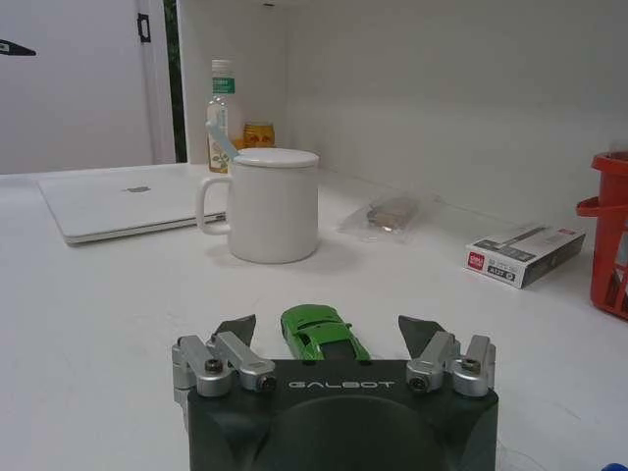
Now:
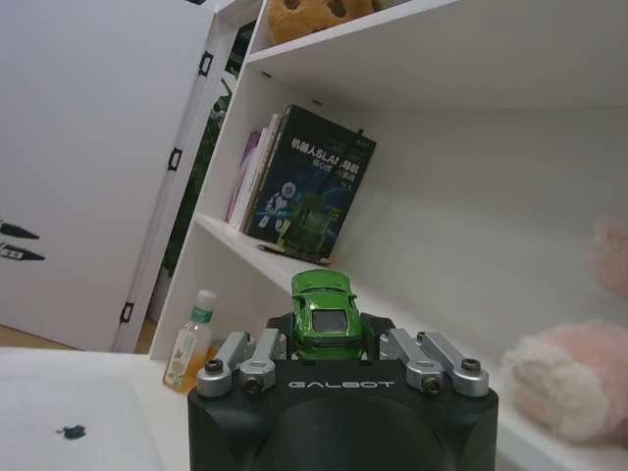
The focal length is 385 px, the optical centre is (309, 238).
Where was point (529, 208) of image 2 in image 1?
out of view
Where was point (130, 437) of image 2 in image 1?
[195, 187]
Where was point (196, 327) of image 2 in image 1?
[223, 99]
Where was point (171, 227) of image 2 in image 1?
[169, 106]
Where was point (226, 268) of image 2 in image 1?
[233, 47]
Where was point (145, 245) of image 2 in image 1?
[152, 134]
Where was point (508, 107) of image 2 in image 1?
out of view
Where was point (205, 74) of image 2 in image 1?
out of view
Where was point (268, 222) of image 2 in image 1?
out of view
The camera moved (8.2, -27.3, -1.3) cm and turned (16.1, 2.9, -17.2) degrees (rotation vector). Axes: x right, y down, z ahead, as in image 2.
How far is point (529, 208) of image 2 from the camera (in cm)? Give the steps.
Match in image 1: out of view, so can't triangulate
Depth ~ 50.2 cm
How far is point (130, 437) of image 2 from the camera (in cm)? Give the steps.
Match in image 1: (195, 187)
Lens distortion: small
With the camera's turn undone = (195, 187) rotated by (-16.1, -2.9, 17.2) degrees = (179, 260)
Disparity in y = 260 - 437 = -177 px
Pixels from centre = 260 - 238 = 22 px
Depth = (focal length * move down - pixels from centre * move ahead) / disparity = (385 * (-27.3) - 22 * (-1.3)) / (-177) = (-10510.5 - (-28.6)) / (-177) = -10481.9 / (-177) = 59.2 cm
